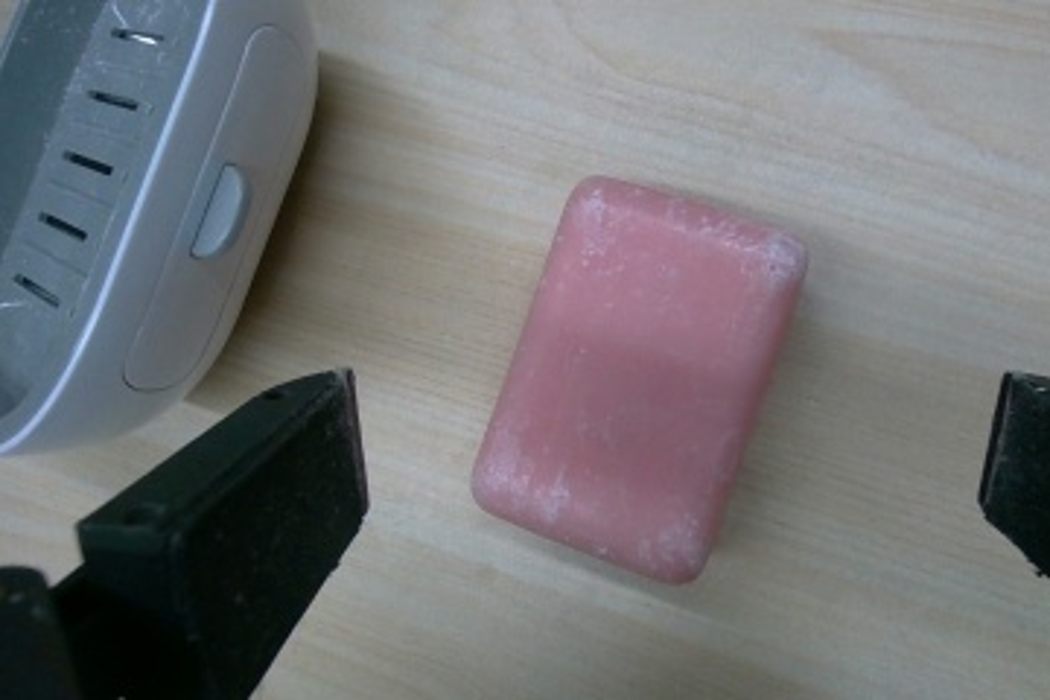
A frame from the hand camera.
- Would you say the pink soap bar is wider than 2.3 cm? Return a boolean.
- true
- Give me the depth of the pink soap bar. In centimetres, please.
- 12.8 cm
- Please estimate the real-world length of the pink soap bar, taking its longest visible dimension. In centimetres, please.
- 7.4 cm
